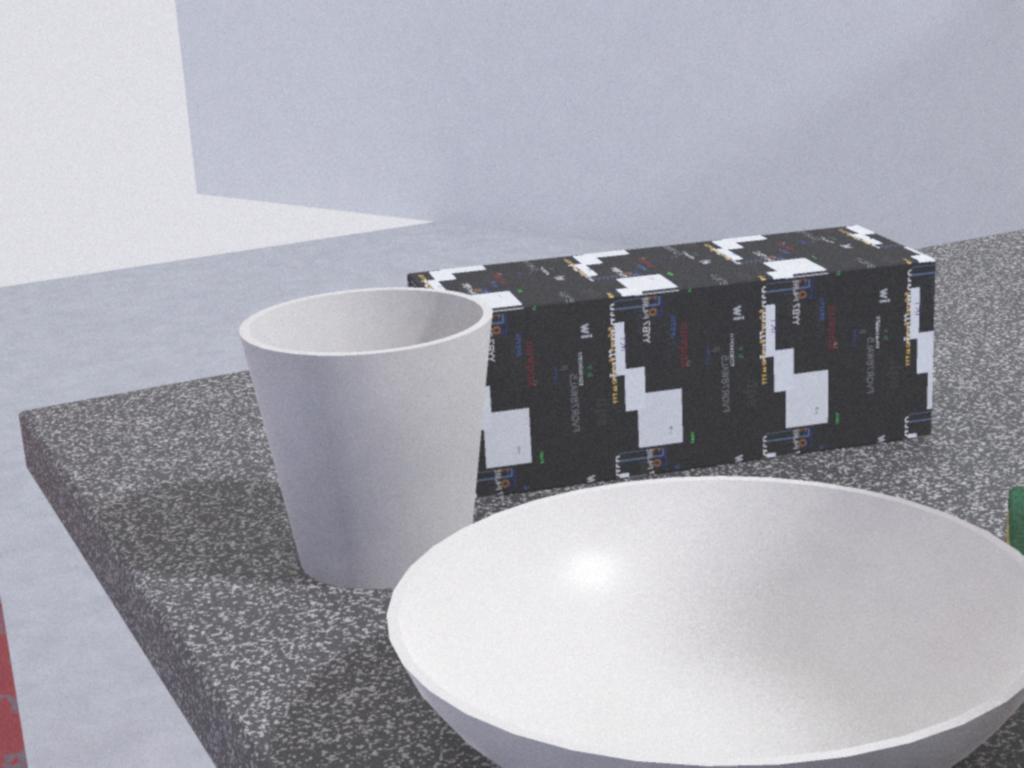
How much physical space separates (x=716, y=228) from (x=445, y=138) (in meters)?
1.010

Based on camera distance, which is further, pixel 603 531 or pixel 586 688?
pixel 603 531

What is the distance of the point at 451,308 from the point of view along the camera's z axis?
57.8cm

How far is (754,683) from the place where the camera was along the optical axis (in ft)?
1.521

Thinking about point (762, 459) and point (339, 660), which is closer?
point (339, 660)

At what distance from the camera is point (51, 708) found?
2265 mm

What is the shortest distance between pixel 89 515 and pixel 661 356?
0.228 meters

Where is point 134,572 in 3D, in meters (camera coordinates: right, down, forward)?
(-0.132, 0.066, 0.573)

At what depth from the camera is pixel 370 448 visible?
1.722 feet

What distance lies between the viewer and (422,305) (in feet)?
1.920

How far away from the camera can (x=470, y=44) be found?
4.983 m

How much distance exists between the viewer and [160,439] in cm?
70.9

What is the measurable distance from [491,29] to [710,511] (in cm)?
454.8

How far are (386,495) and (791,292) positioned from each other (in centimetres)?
19.0

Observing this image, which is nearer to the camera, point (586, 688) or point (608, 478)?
point (586, 688)

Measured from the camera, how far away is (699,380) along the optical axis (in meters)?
0.629

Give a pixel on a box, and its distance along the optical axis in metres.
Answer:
(698, 355), 0.626 metres

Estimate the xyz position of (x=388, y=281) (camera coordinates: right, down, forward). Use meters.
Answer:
(-0.341, -0.283, 4.535)
